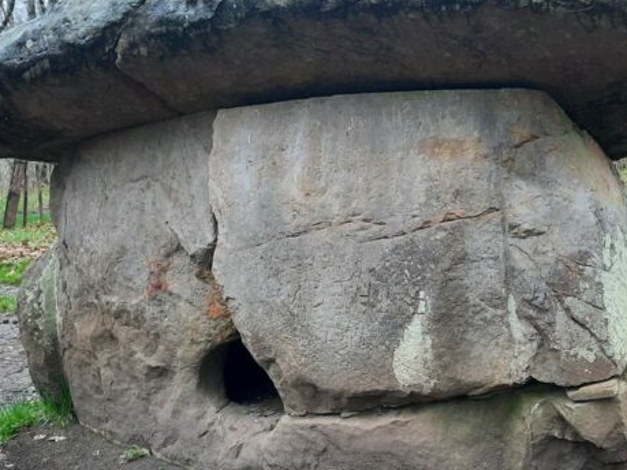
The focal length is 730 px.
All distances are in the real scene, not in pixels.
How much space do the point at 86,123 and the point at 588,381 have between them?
2352mm

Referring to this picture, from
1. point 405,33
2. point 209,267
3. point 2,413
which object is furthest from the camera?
point 2,413

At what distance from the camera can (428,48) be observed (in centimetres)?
246

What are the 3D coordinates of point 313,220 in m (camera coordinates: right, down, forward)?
(0.00, -0.05, 2.76)

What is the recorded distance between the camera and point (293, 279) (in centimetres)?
279

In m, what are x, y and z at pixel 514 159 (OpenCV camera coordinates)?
(0.74, -0.28, 2.66)

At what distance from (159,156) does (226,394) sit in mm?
1094

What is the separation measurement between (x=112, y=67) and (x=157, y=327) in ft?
3.62

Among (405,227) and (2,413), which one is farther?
(2,413)

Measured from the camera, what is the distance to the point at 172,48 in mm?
2616

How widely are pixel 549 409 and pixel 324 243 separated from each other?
39.5 inches

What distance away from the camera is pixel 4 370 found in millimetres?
5112

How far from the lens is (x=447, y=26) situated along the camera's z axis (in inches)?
91.9

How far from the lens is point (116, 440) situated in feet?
11.2

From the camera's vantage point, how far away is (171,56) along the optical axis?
8.69 ft

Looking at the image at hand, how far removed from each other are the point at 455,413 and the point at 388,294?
1.66 feet

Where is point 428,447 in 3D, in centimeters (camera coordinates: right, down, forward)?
(42, 77, 266)

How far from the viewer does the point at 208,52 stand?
2605 millimetres

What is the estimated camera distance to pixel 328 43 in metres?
2.51

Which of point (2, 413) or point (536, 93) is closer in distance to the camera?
point (536, 93)

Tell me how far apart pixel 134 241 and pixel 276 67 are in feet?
3.60

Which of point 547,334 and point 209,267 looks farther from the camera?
point 209,267

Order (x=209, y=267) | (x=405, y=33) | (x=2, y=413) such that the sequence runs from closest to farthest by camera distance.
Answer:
(x=405, y=33)
(x=209, y=267)
(x=2, y=413)
